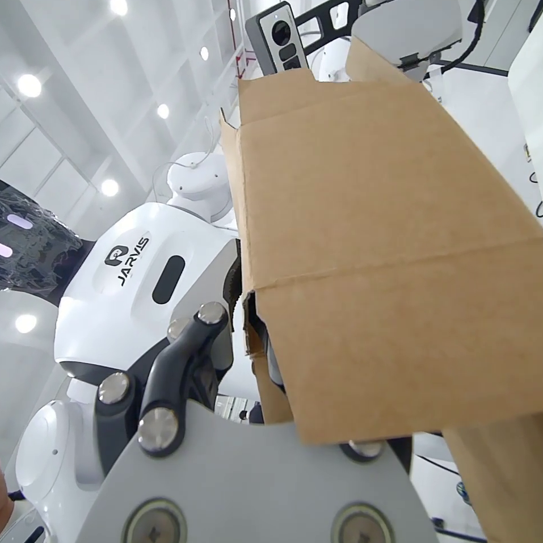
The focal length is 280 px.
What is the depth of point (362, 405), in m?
0.056
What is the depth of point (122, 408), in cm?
7.0
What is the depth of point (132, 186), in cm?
443.9
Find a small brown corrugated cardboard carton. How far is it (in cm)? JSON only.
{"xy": [416, 299], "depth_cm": 6.2}
